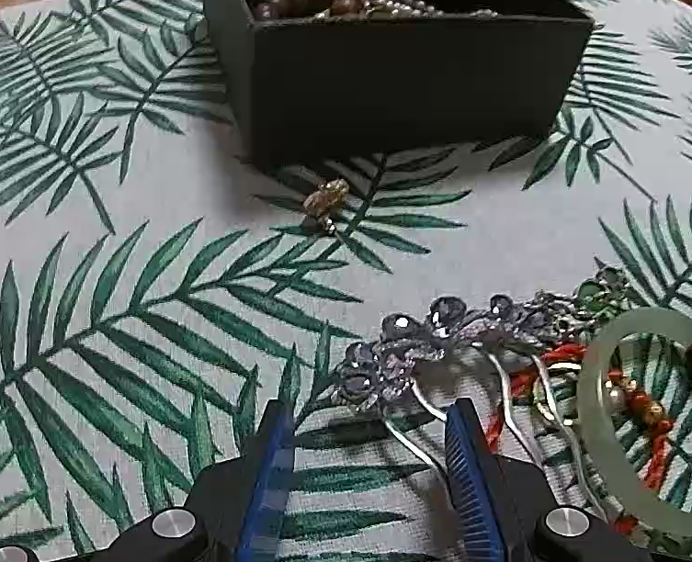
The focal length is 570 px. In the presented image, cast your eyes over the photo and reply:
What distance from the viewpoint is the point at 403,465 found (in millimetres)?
134

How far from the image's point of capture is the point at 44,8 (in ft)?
0.841

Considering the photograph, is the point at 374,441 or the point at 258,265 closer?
the point at 374,441

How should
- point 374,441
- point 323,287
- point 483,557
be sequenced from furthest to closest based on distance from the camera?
point 323,287 → point 374,441 → point 483,557

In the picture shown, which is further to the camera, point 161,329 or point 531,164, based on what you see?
point 531,164

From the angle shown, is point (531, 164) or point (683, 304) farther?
point (531, 164)

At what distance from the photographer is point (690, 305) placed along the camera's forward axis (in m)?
0.175

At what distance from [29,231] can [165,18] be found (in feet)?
0.483

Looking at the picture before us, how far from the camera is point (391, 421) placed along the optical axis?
0.141 metres

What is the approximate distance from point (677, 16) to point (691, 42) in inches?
1.88

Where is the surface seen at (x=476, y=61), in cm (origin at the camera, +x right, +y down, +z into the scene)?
(4.4, -7.5, 18.1)

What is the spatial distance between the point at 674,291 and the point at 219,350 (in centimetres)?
15.5

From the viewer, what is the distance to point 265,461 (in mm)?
100

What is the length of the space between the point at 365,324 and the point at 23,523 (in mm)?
107

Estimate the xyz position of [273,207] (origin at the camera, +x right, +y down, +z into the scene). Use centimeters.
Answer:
(-2.4, -2.4, 18.2)

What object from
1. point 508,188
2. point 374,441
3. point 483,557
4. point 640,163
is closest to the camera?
point 483,557

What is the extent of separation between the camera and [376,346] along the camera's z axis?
14.7cm

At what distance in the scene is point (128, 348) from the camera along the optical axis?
14.6cm

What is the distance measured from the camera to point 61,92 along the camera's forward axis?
21.3 cm

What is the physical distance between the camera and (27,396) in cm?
13.3

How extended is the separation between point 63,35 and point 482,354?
0.246 metres

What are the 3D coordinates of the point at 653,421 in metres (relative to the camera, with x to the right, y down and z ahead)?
(0.088, 0.041, 0.142)

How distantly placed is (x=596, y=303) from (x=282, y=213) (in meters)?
0.104
